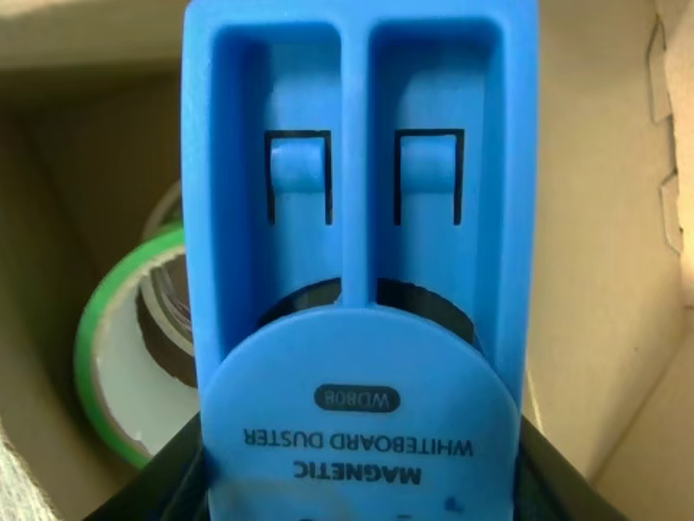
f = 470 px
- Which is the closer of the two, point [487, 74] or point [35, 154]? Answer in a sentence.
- The closer one is point [487, 74].
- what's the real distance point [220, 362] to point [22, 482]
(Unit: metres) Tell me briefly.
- roughly 0.214 m
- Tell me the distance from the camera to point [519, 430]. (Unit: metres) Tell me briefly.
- Maybe 0.073 m.
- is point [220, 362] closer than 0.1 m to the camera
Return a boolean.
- true
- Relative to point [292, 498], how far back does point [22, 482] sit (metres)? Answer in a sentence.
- My estimate is 0.147 m.
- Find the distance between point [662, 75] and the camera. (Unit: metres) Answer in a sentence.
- I'd say 0.190 m.
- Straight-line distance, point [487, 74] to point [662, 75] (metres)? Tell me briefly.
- Roughly 0.172 m.
